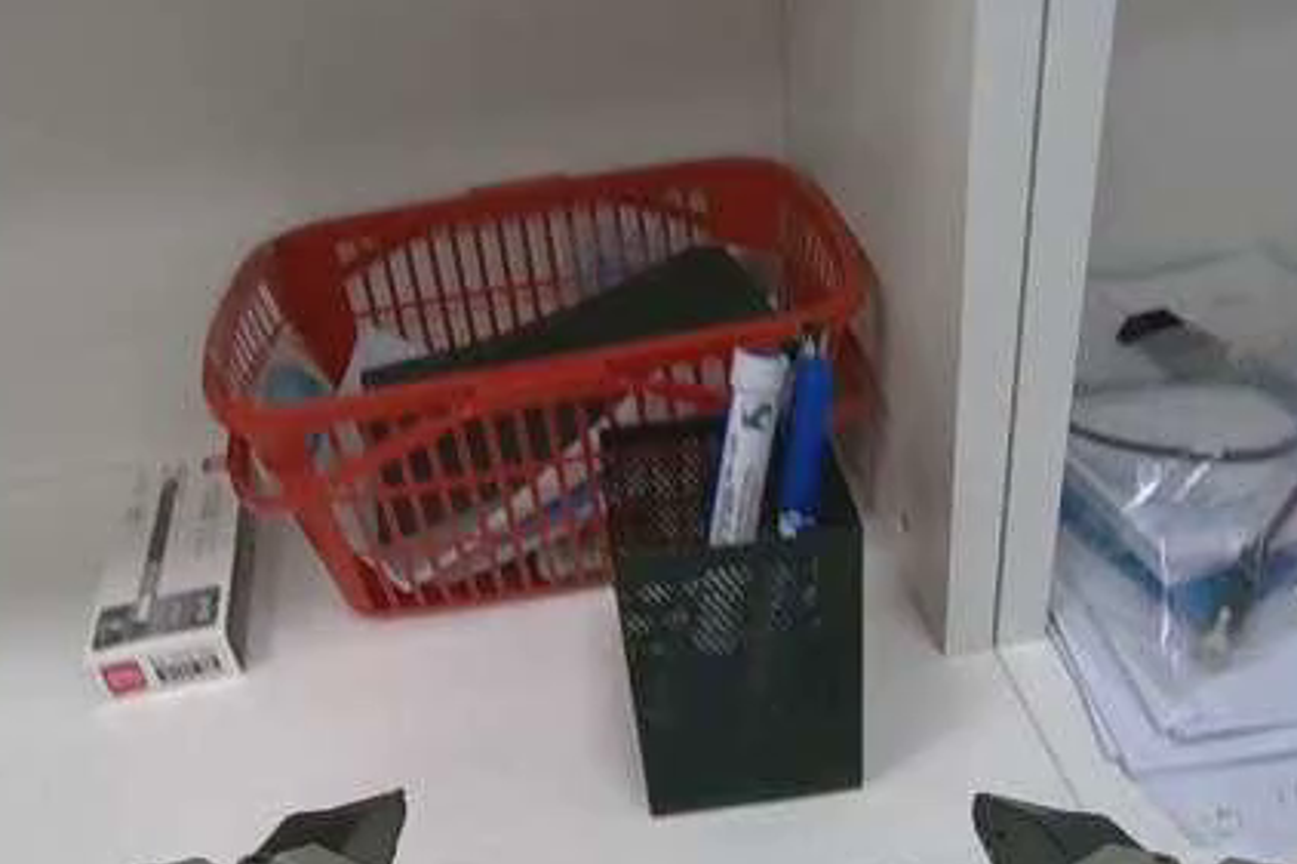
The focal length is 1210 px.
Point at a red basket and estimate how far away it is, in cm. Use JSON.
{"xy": [539, 367], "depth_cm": 40.9}
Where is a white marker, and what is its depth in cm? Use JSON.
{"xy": [745, 444], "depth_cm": 37.0}
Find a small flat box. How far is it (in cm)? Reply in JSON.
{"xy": [173, 582], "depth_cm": 49.2}
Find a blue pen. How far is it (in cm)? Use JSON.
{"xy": [809, 438], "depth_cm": 36.7}
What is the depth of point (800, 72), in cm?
51.1
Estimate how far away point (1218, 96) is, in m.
0.581
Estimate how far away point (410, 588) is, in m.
0.481
